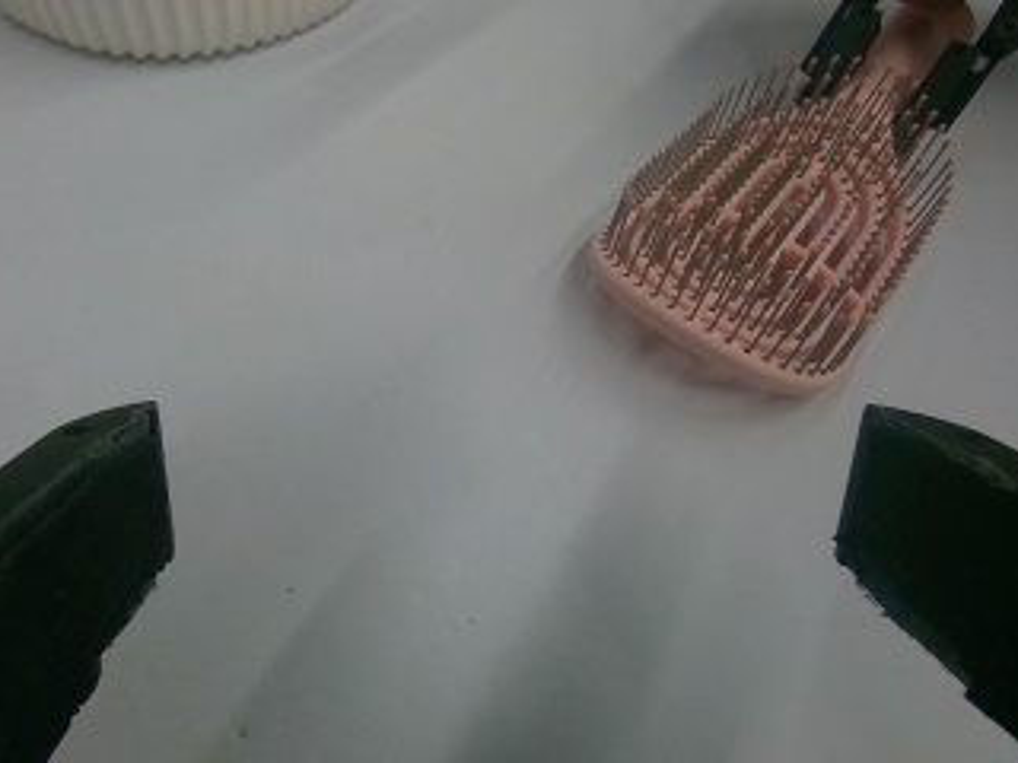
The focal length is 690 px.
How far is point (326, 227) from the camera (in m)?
0.195
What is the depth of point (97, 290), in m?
0.173
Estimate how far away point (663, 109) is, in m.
0.252
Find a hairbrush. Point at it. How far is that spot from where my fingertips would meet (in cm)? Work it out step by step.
Where the fingertips would meet: pixel (501, 427), depth ≈ 11.4 cm
Hairbrush: pixel (761, 236), depth ≈ 18.9 cm
Ahead = object depth - fingertip depth = 18.9 - 11.4 = 7.5 cm
Right of the fingertips ≈ 7.8 cm
Down from the fingertips ≈ -4.7 cm
Total distance = √(ahead² + right² + down²) = √(7.5² + 7.8² + (-4.7)²) = 11.8 cm
